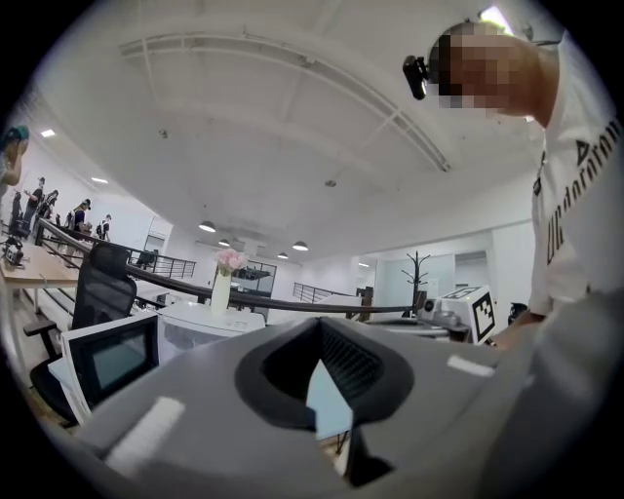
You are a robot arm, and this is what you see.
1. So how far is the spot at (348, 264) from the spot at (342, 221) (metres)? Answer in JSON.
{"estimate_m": 1.37}
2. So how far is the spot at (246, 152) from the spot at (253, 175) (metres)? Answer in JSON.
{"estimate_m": 0.74}
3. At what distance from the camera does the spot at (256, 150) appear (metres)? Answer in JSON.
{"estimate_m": 2.59}
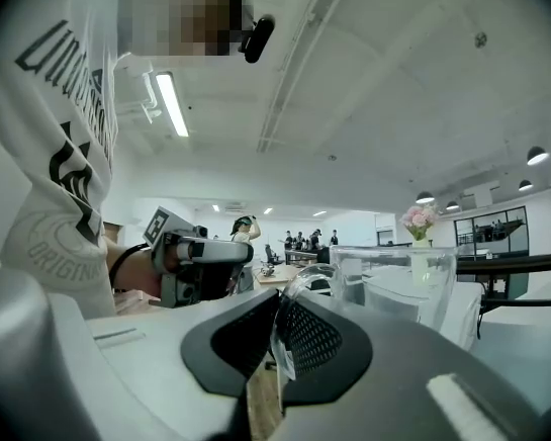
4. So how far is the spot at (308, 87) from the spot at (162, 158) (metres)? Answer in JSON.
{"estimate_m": 3.54}
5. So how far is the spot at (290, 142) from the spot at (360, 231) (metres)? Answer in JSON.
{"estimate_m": 3.96}
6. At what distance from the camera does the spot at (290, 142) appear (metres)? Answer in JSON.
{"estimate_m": 3.40}
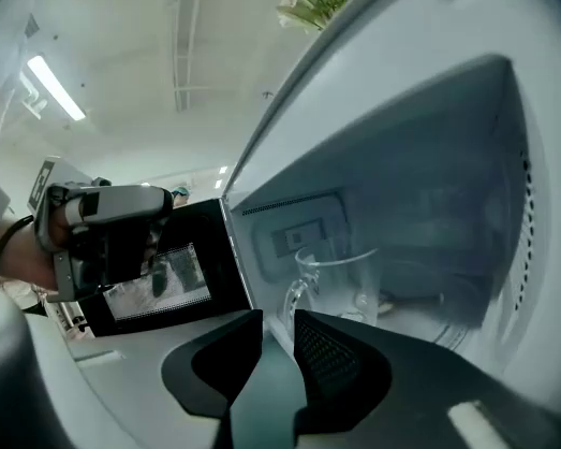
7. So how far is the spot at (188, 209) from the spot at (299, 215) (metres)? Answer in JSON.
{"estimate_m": 0.20}
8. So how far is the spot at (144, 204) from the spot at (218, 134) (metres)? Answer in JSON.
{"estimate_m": 3.55}
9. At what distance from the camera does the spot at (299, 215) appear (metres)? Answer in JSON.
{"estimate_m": 0.32}
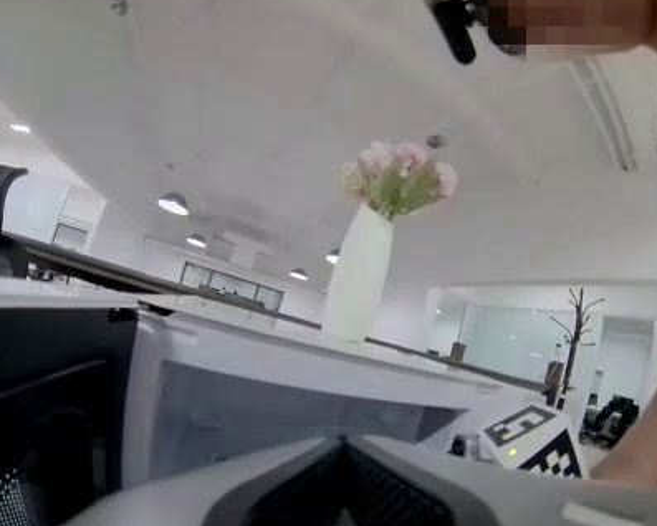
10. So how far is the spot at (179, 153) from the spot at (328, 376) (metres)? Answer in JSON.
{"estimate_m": 5.30}
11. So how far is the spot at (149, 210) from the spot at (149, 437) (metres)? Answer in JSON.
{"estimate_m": 6.79}
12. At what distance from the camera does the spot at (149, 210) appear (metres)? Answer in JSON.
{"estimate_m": 5.35}
